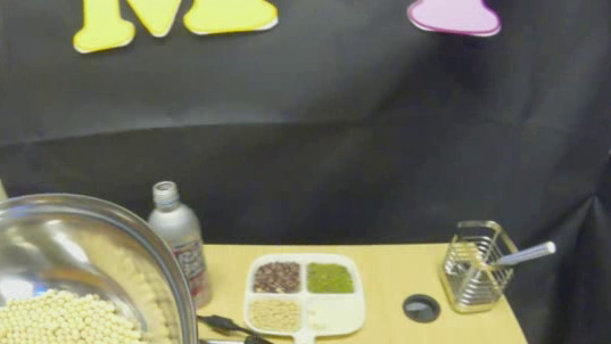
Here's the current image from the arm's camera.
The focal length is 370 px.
Q: How far away from the viewer does the spot at pixel (315, 227) sit? (Unit: inches) Roughly is fine.
A: 27 inches
Q: Camera distance of the spot at pixel (160, 215)? (Unit: inches) Roughly is fine.
A: 15 inches
Q: How far away from the viewer does the spot at pixel (412, 252) sit? (Unit: inches) Roughly is fine.
A: 22 inches
Q: Camera-to-spot at pixel (179, 19) range? (Unit: inches) Roughly is fine.
A: 21 inches
Q: What's the camera's distance to the spot at pixel (456, 125)? (Unit: inches) Roughly is fine.
A: 24 inches
